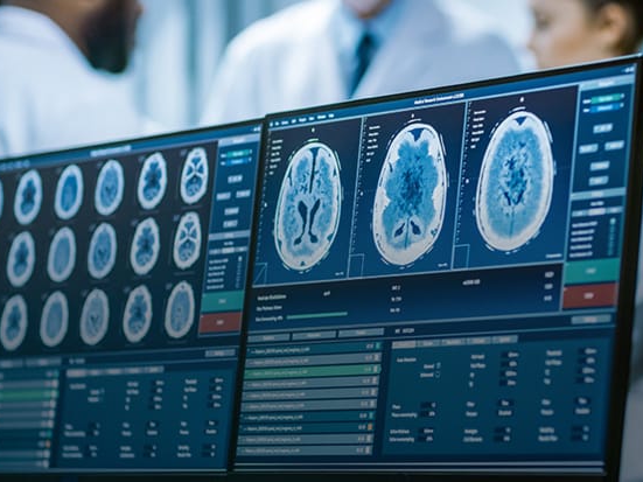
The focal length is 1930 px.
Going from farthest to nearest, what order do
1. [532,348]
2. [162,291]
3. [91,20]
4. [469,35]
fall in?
[91,20]
[469,35]
[162,291]
[532,348]

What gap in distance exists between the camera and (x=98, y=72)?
377 cm

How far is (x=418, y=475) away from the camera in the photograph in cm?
170

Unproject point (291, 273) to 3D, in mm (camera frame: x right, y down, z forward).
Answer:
(-30, 32, 1886)

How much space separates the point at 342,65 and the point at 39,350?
1.27 m

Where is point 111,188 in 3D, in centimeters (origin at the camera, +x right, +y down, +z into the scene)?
(-23, -6, 214)

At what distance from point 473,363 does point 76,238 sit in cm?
63

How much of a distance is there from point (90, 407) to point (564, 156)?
65 cm

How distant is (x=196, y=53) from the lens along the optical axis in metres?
3.61

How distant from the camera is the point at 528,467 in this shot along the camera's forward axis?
161 cm

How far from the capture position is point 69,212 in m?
2.18

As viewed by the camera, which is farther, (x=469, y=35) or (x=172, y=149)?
(x=469, y=35)

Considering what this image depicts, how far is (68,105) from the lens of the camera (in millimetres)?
3633

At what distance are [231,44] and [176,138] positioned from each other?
148 centimetres

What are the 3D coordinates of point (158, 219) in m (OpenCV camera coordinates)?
(-0.17, -0.02, 2.06)

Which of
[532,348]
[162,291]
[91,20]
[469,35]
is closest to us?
[532,348]

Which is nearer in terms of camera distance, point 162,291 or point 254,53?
point 162,291

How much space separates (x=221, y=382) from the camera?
6.29ft

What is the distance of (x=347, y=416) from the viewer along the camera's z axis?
1779 millimetres

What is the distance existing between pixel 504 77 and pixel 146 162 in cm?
50

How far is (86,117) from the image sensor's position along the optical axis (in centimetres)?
365

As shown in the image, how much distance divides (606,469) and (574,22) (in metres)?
1.63

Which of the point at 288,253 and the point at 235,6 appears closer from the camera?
the point at 288,253
